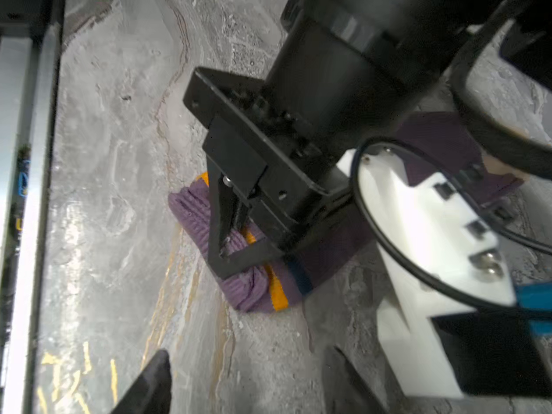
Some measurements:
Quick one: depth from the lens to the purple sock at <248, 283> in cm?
17.6 cm
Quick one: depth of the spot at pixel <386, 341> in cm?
11.7 cm
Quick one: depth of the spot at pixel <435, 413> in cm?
19.2 cm
